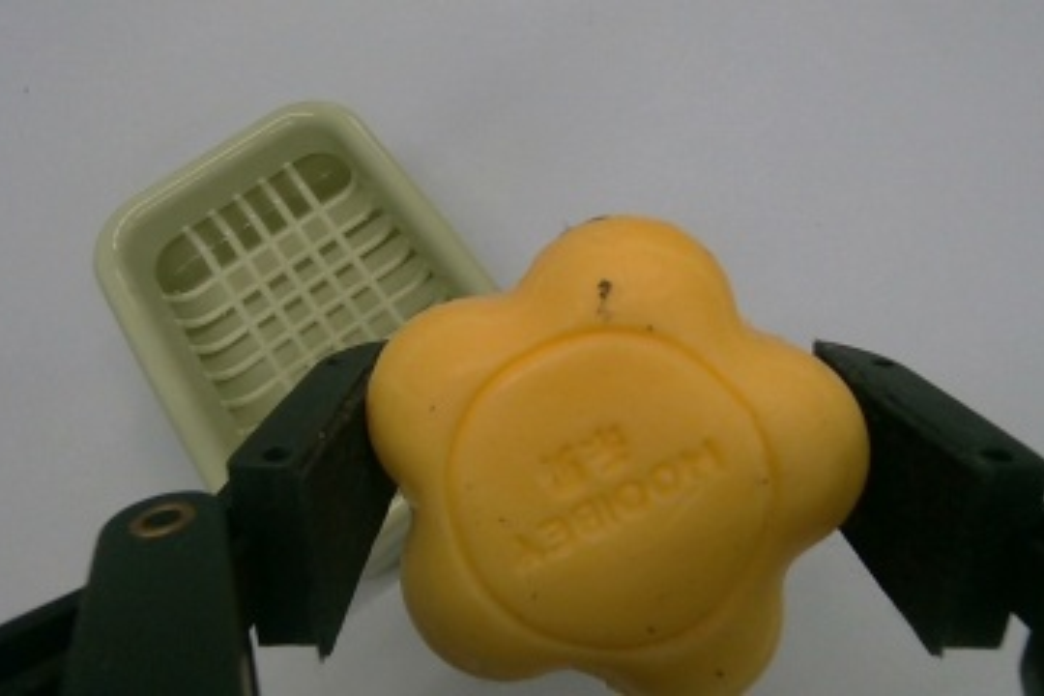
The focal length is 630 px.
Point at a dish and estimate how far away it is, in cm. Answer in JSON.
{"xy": [268, 274], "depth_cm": 18.5}
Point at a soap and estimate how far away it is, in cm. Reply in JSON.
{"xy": [616, 465], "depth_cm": 6.6}
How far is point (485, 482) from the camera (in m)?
0.066
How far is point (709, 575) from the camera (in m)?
0.066
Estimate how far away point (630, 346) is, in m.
0.065
